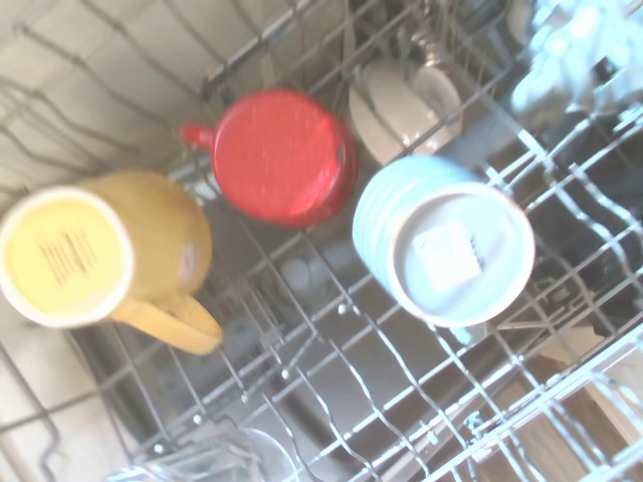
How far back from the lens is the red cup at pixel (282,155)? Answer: 0.353 m
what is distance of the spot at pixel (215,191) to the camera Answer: 0.449 m
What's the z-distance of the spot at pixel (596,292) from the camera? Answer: 0.406 m
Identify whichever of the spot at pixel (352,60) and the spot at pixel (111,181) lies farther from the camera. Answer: the spot at pixel (352,60)
